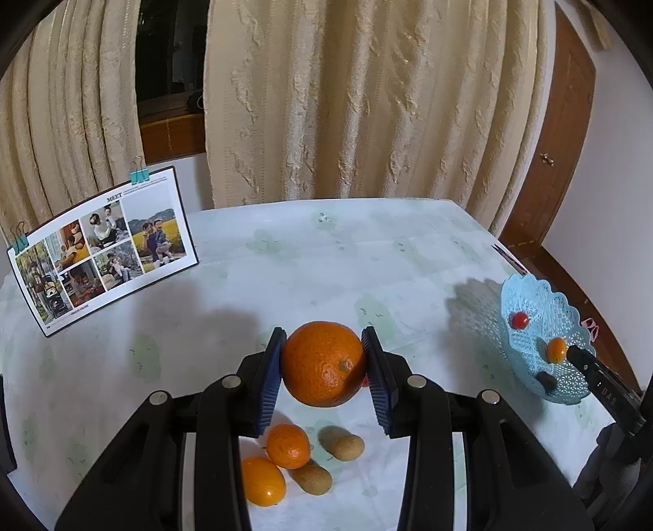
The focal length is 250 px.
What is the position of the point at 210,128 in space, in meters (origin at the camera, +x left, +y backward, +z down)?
(0.245, -0.439, -0.303)

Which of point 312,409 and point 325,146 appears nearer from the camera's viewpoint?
point 312,409

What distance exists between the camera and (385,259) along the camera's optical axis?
373 mm

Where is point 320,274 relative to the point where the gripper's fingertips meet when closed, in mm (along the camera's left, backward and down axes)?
(5, -206, -27)

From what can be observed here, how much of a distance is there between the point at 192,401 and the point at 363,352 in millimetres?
71

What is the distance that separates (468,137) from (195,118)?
86.3cm

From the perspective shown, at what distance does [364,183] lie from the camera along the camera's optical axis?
73.2 centimetres

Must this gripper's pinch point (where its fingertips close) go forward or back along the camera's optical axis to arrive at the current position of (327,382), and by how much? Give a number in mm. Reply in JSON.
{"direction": "back", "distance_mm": 40}

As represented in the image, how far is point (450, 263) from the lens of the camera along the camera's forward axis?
1.265 feet

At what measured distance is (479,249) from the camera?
43.1cm

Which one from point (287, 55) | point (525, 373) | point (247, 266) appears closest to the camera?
point (525, 373)

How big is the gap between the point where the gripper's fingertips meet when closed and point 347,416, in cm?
12.5

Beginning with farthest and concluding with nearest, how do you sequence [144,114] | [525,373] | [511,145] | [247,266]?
[511,145]
[144,114]
[247,266]
[525,373]

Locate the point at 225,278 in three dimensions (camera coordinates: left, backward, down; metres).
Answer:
(0.130, -0.315, 0.013)

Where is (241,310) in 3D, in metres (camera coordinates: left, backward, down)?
(0.097, -0.281, 0.049)

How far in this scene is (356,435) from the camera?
176 millimetres

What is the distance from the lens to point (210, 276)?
1.033 feet

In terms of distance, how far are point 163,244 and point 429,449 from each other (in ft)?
1.149

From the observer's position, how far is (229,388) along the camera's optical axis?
6.9 centimetres

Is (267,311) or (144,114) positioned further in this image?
(144,114)

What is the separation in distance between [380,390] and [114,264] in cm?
34.4

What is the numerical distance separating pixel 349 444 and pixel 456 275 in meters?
0.306

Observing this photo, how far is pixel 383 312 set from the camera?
0.976ft

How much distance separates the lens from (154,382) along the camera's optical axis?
0.639 ft

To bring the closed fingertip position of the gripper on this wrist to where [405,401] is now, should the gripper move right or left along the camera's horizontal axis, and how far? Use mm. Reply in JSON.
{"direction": "right", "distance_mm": 26}

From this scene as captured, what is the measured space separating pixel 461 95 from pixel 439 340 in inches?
29.16

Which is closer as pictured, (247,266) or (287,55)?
(247,266)
